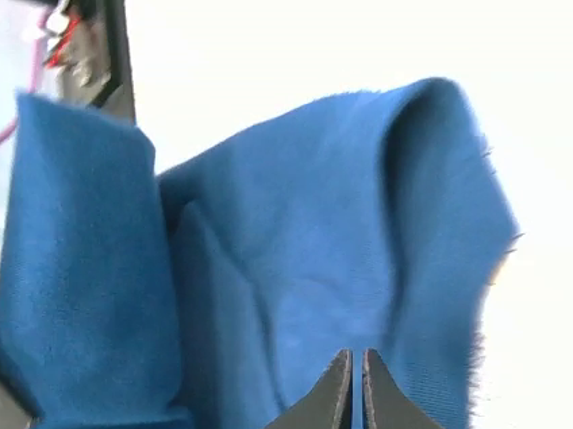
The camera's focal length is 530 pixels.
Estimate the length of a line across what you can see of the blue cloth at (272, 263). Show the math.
Real span ~ 15.5 cm
Edge pixels: (1, 271), (501, 257)
Span in the image = sqrt((501 - 1)**2 + (271 - 257)**2) = 500 px
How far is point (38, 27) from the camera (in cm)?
44.4
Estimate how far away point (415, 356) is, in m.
0.169
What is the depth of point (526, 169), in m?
0.147
